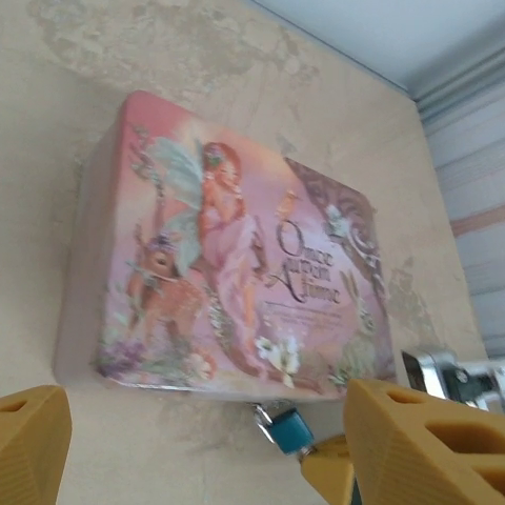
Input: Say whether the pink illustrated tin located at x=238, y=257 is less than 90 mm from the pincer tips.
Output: no
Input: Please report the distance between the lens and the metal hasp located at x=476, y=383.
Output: 252 mm
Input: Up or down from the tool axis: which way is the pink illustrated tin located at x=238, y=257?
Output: down
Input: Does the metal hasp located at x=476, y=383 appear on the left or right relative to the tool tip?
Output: right
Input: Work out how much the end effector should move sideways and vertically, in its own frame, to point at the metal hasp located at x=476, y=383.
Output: 170 mm to the right / 114 mm down
